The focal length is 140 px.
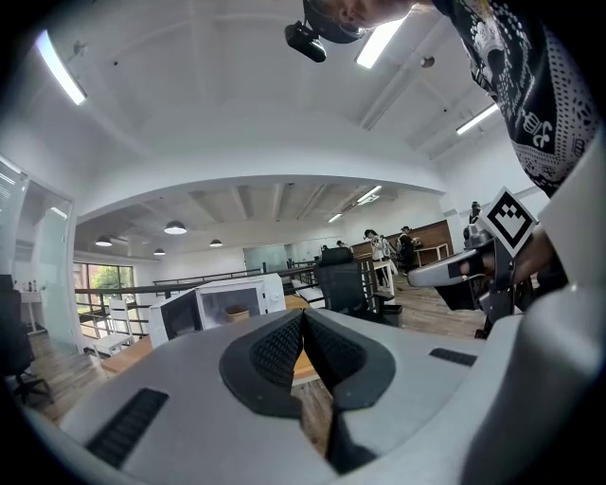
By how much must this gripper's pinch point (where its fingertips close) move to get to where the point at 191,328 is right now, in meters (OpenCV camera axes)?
(-0.466, 0.315, 0.339)

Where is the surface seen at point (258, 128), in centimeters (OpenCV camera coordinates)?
(-65.8, -166.6, 176.8)

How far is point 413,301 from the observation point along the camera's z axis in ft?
6.735

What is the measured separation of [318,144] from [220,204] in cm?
445.3

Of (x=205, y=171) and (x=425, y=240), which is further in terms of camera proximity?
(x=425, y=240)

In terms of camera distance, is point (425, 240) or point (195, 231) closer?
point (425, 240)

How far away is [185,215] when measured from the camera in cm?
457.5

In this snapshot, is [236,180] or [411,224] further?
[411,224]

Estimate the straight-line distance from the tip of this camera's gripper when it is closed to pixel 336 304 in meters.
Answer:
1.411

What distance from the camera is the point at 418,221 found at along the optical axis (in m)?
4.025

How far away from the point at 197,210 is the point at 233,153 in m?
4.225

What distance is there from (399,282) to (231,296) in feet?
12.930

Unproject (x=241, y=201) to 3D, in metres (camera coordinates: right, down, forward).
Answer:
(-2.275, -1.454, 5.074)

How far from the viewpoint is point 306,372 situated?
33.0cm

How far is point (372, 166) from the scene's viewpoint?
2220 mm

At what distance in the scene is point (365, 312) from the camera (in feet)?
4.244

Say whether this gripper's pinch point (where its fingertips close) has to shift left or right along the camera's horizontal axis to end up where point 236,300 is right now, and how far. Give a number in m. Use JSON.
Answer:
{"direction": "left", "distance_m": 0.411}

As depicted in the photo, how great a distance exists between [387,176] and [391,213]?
10.643 ft

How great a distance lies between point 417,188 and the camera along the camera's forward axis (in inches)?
104.26

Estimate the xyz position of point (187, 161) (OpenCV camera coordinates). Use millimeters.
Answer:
(-1495, -1018, 1420)

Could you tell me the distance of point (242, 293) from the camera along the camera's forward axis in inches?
31.18

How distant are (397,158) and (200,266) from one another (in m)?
7.123

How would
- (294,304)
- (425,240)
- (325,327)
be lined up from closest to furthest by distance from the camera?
(325,327) < (294,304) < (425,240)

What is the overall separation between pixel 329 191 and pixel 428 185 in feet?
10.504

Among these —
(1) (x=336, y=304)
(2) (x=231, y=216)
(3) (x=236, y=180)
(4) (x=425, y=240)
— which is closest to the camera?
(1) (x=336, y=304)

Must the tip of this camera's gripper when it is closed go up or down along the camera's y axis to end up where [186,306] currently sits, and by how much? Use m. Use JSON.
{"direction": "down", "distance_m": 0.204}

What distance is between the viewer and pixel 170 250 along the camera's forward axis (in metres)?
4.640
